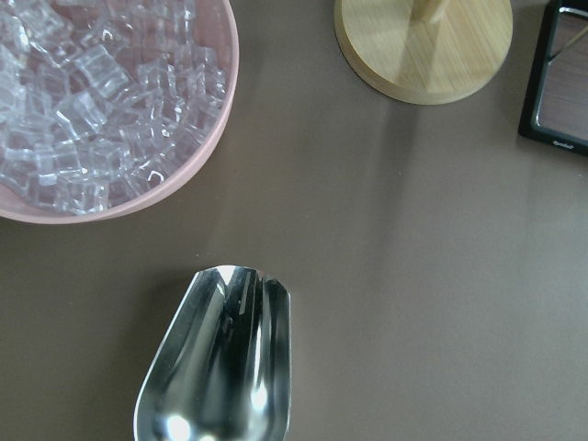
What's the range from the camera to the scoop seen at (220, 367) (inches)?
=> 11.3 in
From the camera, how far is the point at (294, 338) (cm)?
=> 31.6 cm
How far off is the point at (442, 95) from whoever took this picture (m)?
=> 0.344 m
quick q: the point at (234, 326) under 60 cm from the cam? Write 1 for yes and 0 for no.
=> 1
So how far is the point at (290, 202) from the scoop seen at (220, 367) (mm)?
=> 131 mm
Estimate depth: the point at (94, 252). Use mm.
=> 323 mm
